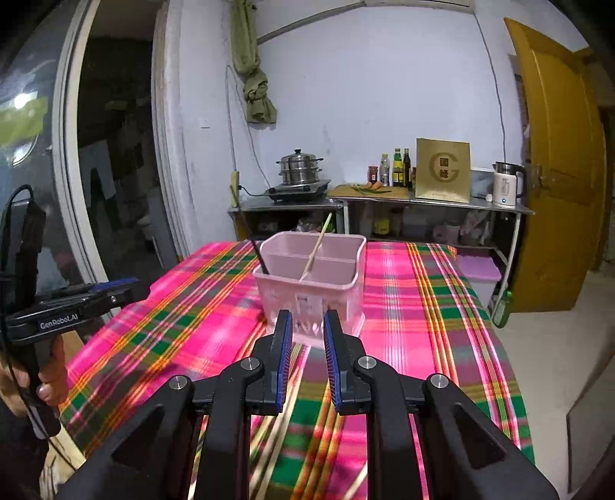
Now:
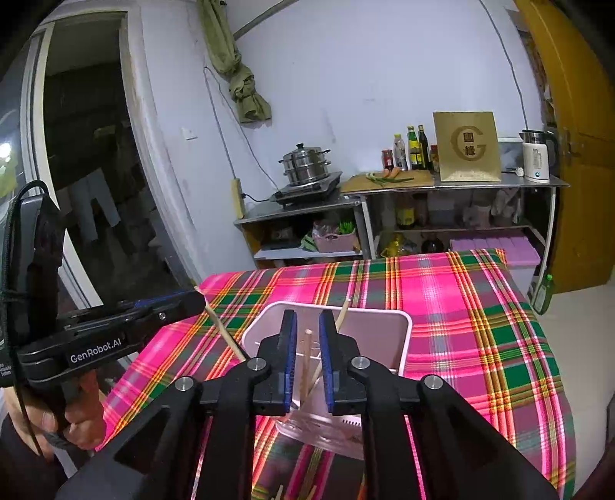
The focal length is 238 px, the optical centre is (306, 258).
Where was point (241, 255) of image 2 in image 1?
[229, 241]
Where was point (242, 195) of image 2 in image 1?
[239, 187]
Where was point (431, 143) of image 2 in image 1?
[413, 165]
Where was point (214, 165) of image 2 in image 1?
[219, 156]
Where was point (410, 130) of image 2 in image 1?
[397, 151]
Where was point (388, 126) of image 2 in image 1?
[378, 145]
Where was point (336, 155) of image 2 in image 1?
[328, 165]
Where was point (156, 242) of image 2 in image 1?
[146, 220]
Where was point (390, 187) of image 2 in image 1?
[370, 196]
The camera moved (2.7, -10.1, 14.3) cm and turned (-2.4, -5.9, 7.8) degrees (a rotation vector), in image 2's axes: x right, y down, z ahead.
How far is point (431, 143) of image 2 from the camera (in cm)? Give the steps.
Same point in image 1: (413, 165)
Lens distortion: too large to triangulate
Depth ~ 112.3 cm
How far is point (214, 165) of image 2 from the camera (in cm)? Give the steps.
Same point in image 1: (219, 156)
Lens distortion: too large to triangulate
Depth ~ 116.9 cm
